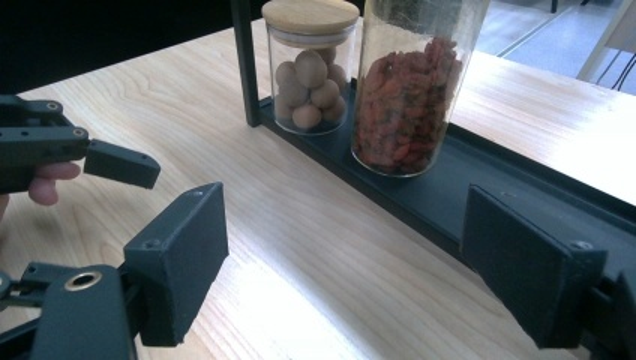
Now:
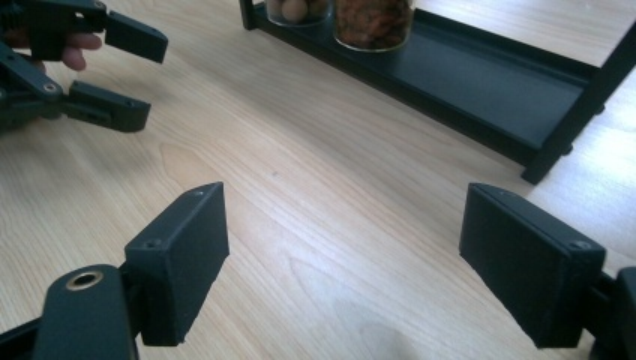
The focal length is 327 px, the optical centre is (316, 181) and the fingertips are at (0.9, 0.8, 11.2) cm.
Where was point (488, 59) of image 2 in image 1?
[531, 191]
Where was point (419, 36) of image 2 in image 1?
[448, 155]
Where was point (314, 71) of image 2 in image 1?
[329, 191]
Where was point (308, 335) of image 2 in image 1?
out of view
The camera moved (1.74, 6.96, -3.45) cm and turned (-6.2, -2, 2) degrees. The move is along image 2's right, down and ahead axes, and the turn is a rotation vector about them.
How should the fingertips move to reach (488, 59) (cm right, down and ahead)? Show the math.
Same point in image 1: (531, 191)
Lens distortion: small
Without the rotation = (531, 191) rotated by (6.2, 2, -2) degrees = (548, 147)
Disparity in y = 147 - 59 = 88 px
Pixels from centre = 147 - 181 = -34 px
Depth = (focal length * move down - pixels from centre * move ahead) / disparity = (327 * 6.96 - (-34) * (-3.45)) / 88 = (2275.92 - 117.3) / 88 = 2158.62 / 88 = 24.5 cm
Right of the camera = (x - centre x) * depth / focal length = (488 - 316) * 24.5 / 327 = 12.9 cm
Down from the camera = (y - centre y) * depth / focal length = (59 - 181) * 24.5 / 327 = -9.1 cm
Offset = (right, down, depth) - fingertips = (12.9, -9.1, 24.5) - (0.9, 0.8, 11.2) = (12.0, -9.9, 13.3) cm
Is that point where the fingertips would close? no
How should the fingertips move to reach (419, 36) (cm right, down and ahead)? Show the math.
Same point in image 1: (448, 155)
Lens distortion: small
Without the rotation = (448, 155) rotated by (6.2, 2, -2) degrees = (462, 113)
Disparity in y = 113 - 36 = 77 px
Pixels from centre = 113 - 181 = -68 px
Depth = (focal length * move down - pixels from centre * move ahead) / disparity = (327 * 6.96 - (-68) * (-3.45)) / 77 = (2275.92 - 234.6) / 77 = 2041.32 / 77 = 26.5 cm
Right of the camera = (x - centre x) * depth / focal length = (419 - 316) * 26.5 / 327 = 8.3 cm
Down from the camera = (y - centre y) * depth / focal length = (36 - 181) * 26.5 / 327 = -11.8 cm
Offset = (right, down, depth) - fingertips = (8.3, -11.8, 26.5) - (0.9, 0.8, 11.2) = (7.4, -12.6, 15.3) cm
Is that point where the fingertips would close? no
